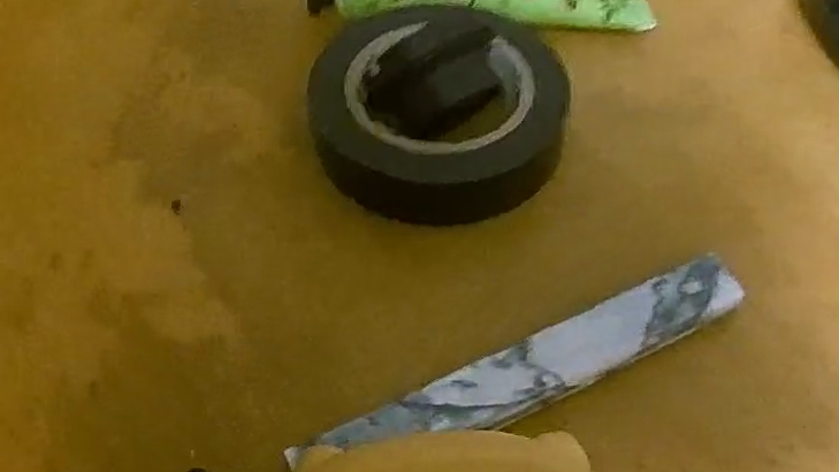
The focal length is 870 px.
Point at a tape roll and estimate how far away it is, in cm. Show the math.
Pixel: (405, 74)
Edges: (309, 116), (566, 116)
Size in the image = 566 - 309 = 257 px
Real size ≈ 6.9 cm
Distance = focal length · real size / size in the image = 870 · 6.9 / 257 = 23.4 cm
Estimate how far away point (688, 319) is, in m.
0.205
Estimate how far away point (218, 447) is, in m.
0.197
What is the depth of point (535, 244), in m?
0.225
